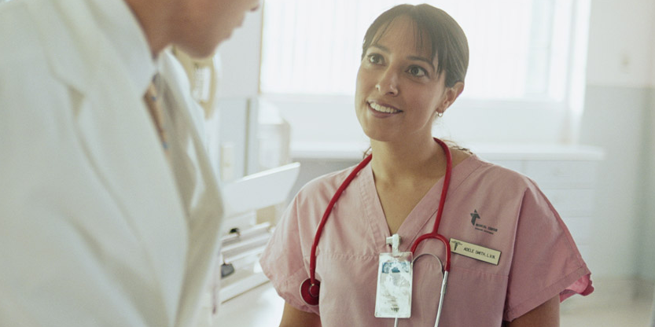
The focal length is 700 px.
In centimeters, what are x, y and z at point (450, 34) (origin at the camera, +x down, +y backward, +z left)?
(-26, -138, -24)

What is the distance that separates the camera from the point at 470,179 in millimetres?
1394

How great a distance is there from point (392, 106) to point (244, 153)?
1149mm

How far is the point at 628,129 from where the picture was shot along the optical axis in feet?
14.5

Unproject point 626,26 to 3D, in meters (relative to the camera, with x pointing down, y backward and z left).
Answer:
(-0.85, -4.33, -1.85)

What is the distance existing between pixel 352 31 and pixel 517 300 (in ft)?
9.94

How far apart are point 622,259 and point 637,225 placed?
9.6 inches

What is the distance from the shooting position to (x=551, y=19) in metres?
4.53

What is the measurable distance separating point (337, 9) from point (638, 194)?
89.1 inches

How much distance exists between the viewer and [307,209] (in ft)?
4.81

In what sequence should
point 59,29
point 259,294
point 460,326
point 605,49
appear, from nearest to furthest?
point 59,29 → point 460,326 → point 259,294 → point 605,49

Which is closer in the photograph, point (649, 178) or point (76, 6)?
point (76, 6)

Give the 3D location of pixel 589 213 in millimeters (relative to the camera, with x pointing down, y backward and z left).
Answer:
(288, -4023, -1510)

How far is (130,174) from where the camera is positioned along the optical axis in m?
0.57

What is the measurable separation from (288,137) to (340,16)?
1845 mm

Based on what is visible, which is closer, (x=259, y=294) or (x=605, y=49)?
(x=259, y=294)

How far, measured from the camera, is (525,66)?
4.55 metres

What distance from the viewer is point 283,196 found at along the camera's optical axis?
2.17 meters

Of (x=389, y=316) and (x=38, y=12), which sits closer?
(x=38, y=12)

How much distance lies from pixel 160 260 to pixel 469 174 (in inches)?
36.4

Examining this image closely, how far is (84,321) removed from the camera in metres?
0.55

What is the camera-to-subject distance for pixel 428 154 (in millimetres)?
1435

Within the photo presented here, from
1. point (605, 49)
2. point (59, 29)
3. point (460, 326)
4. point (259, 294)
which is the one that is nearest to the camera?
point (59, 29)
